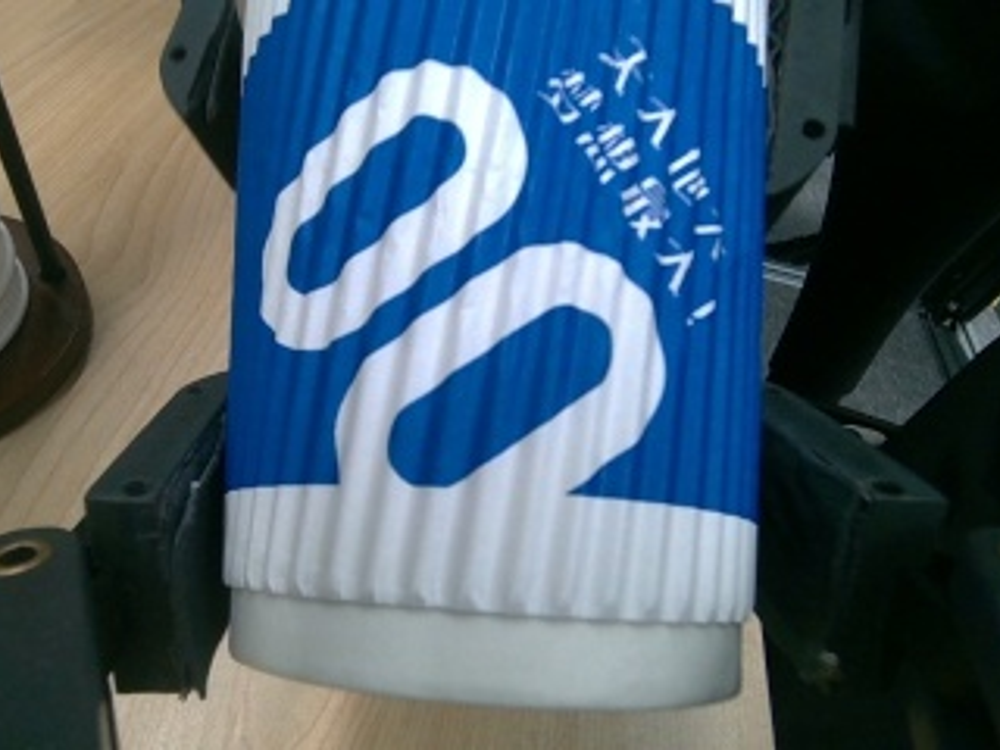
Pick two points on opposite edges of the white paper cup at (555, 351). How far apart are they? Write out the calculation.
Real size ≈ 4.8 cm
Edges: (235, 344), (757, 357)
Size in the image = √((757 − 235)² + (357 − 344)²) = 522 px
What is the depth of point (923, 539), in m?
0.06
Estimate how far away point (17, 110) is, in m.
0.30
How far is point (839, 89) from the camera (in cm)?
9.5
